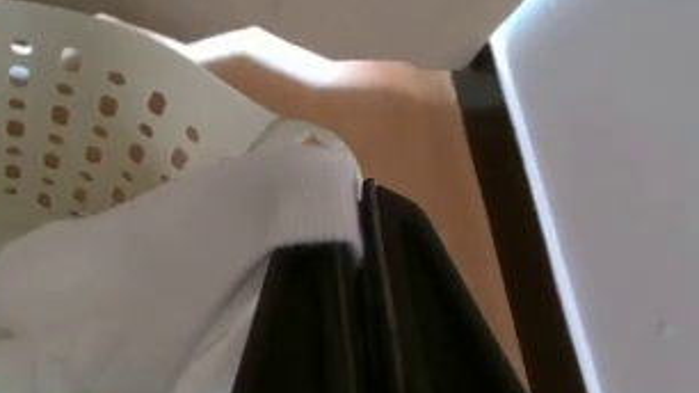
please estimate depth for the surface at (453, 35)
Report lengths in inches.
38.0 inches
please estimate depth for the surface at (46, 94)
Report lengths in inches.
22.3 inches
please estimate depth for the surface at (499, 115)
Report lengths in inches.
37.9 inches
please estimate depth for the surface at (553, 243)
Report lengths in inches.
33.7 inches
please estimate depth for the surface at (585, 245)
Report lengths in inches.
32.1 inches
